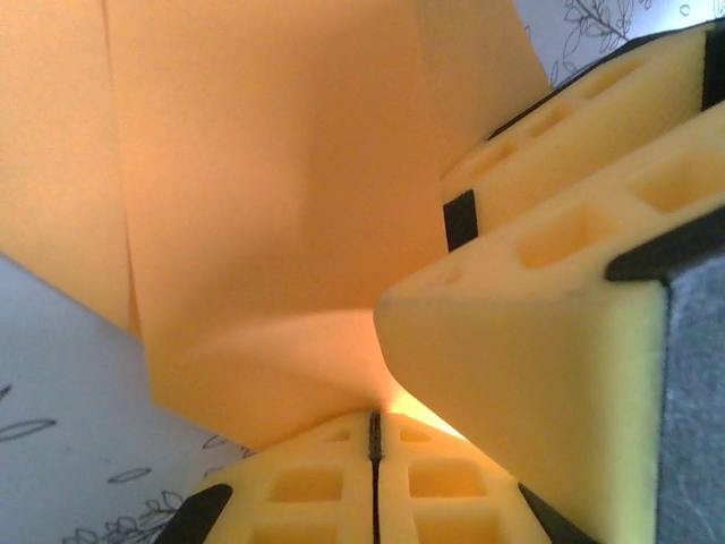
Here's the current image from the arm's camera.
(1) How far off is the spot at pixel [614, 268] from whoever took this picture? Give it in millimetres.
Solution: Approx. 37 millimetres.
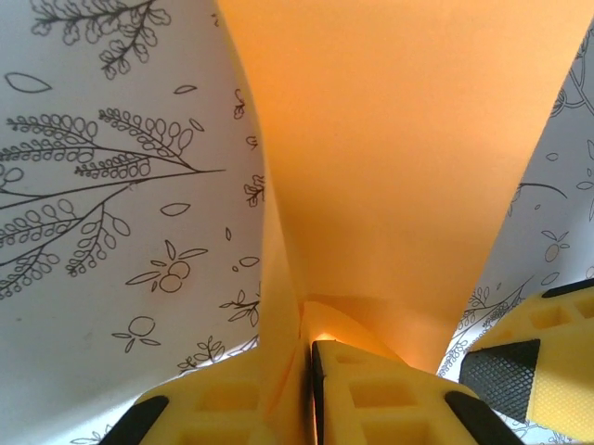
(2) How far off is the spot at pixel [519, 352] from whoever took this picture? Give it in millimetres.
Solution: Approx. 105 millimetres.
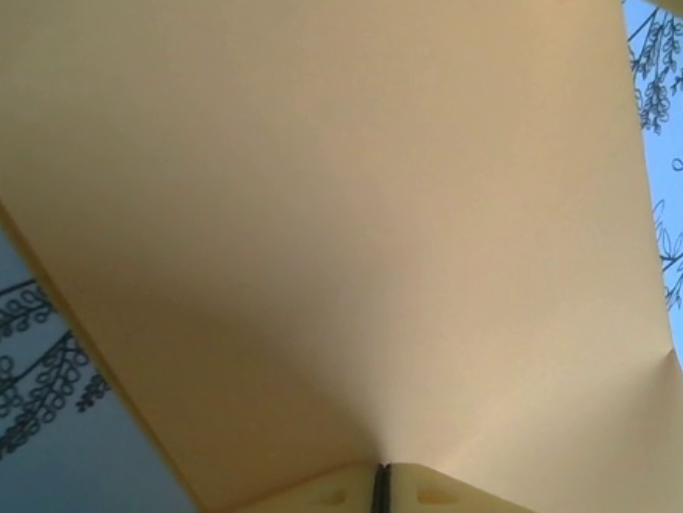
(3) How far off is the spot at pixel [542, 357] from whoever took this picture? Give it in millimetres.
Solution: Approx. 111 millimetres.
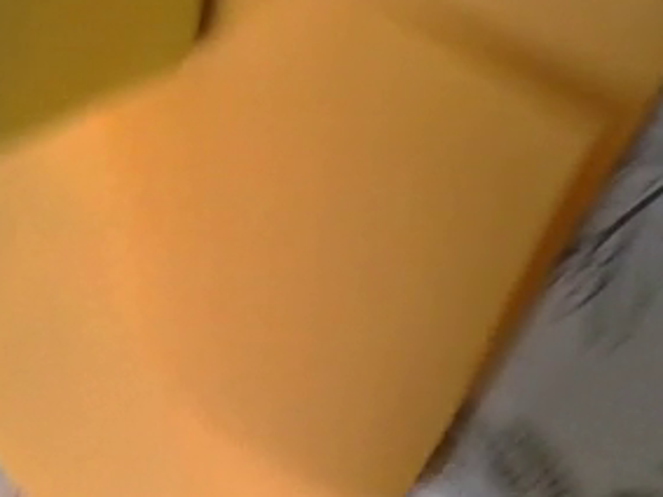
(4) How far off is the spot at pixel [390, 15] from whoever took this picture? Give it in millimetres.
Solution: Approx. 99 millimetres.
